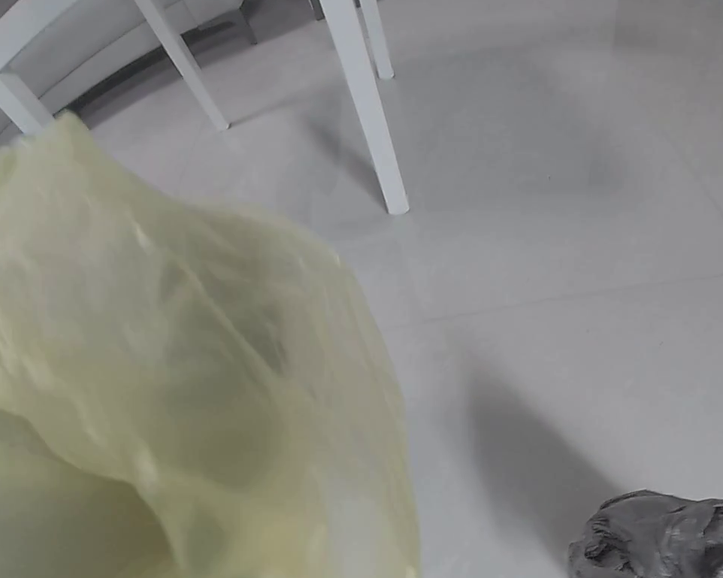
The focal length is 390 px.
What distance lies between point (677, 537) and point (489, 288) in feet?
0.977

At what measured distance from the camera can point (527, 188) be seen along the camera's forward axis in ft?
1.500

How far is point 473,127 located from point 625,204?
0.248 metres

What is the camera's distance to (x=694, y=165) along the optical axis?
41.1 centimetres

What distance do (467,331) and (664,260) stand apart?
234 millimetres

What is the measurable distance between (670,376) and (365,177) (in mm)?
446

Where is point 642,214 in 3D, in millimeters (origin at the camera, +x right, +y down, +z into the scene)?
(319, -103, 390)

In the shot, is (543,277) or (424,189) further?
(424,189)

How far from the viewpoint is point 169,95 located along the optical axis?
3.502ft

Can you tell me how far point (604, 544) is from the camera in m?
0.155

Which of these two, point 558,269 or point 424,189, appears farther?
point 424,189

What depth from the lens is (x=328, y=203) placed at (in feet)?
1.784

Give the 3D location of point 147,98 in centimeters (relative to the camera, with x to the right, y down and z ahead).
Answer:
(-66.4, -61.0, 113.8)

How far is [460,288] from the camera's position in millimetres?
402

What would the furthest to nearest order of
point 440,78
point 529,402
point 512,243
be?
point 440,78 → point 512,243 → point 529,402

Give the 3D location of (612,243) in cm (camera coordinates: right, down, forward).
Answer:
(27.0, -6.2, 37.9)

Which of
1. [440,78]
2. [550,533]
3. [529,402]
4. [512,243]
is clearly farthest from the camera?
[440,78]

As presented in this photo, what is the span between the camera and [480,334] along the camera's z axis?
1.198 feet

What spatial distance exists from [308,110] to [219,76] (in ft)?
1.546

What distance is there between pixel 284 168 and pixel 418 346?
15.54 inches

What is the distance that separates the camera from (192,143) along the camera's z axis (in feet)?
2.651

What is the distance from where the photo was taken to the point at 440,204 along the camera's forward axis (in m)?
0.481
